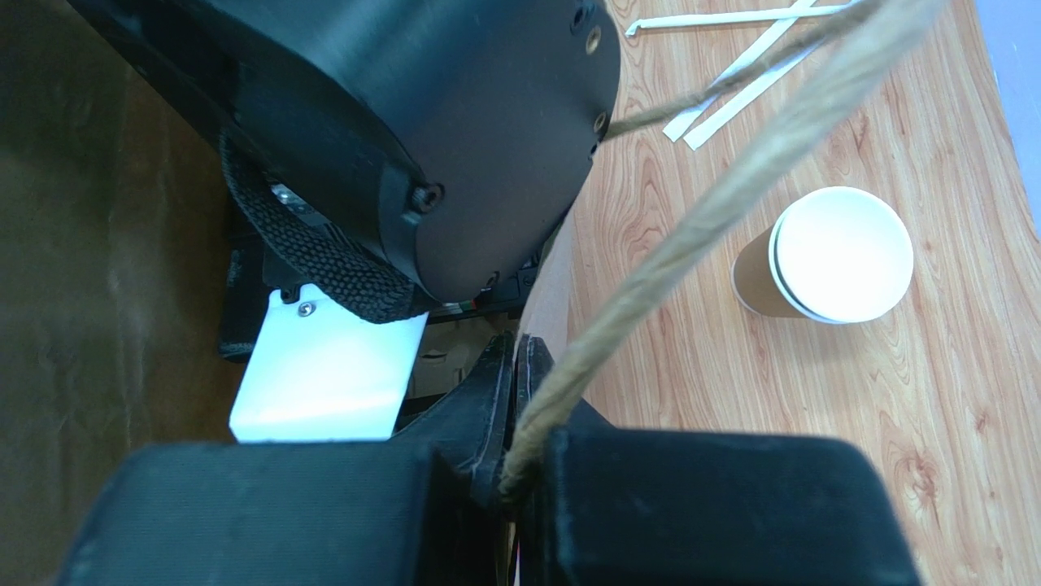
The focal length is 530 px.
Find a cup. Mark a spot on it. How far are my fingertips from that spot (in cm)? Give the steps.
Where the fingertips would meet: at (511, 351), depth ≈ 14.9 cm
Cup: at (822, 271), depth ≈ 33.3 cm
Ahead = object depth − fingertip depth = 33.3 − 14.9 = 18.4 cm
Right of the fingertips ≈ 19.8 cm
Down from the fingertips ≈ -3.0 cm
Total distance = √(ahead² + right² + down²) = √(18.4² + 19.8² + (-3.0)²) = 27.2 cm
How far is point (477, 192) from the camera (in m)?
0.09
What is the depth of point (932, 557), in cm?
41.1
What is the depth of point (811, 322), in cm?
43.4
